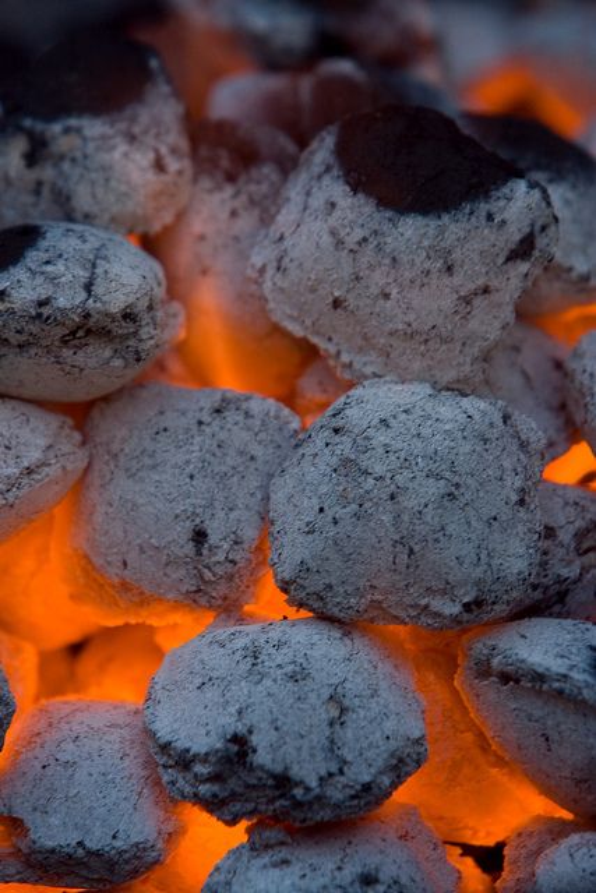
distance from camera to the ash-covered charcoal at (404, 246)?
0.242 metres
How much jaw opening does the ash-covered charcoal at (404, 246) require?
0.053 metres
